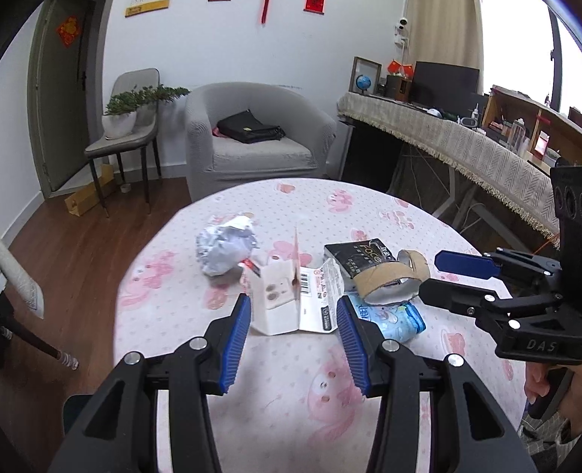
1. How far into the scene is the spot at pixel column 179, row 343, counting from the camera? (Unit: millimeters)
146 millimeters
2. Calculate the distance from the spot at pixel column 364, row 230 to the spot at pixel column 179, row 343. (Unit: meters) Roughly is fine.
0.25 meters
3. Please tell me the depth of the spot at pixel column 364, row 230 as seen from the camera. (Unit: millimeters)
298 millimeters
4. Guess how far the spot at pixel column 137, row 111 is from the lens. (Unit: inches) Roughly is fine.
40 inches
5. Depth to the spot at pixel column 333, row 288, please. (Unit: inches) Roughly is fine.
8 inches
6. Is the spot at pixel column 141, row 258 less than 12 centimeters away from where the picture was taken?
no
